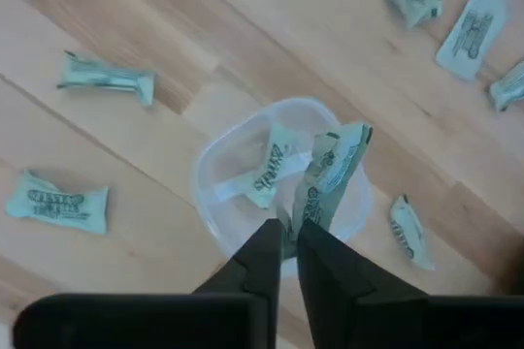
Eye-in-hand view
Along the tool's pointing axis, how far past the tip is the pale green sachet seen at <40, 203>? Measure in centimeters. 8.0 cm.
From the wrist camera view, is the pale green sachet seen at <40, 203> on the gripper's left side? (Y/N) Y.
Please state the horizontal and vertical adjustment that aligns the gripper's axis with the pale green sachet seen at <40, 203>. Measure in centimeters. Left: 14.6 cm; down: 2.8 cm.
